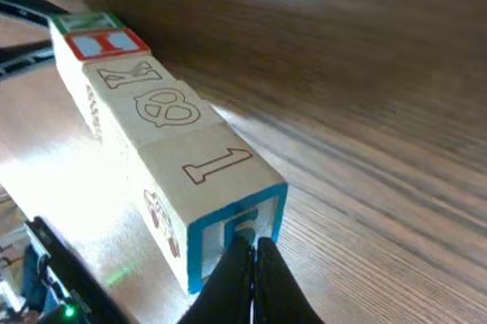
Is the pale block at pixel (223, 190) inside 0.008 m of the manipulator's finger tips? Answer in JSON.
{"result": false}
